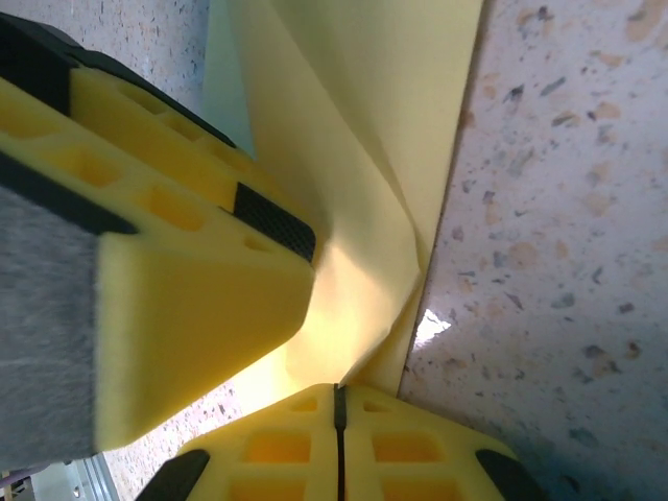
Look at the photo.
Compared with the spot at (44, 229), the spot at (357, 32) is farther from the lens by 0.039m.
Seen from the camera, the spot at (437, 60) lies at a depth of 0.071m.
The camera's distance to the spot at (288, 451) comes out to 0.071m.
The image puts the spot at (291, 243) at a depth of 0.094m.
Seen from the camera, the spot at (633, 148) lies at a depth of 0.053m.
